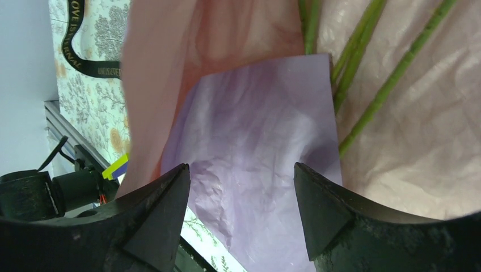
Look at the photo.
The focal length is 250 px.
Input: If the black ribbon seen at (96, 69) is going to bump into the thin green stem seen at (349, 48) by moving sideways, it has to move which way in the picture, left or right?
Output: right
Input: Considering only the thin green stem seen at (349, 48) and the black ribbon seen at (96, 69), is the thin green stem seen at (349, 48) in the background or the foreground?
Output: the foreground
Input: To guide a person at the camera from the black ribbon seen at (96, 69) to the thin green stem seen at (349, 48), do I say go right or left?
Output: right
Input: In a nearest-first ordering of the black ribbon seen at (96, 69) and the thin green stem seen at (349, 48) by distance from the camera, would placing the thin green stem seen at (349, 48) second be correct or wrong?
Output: wrong
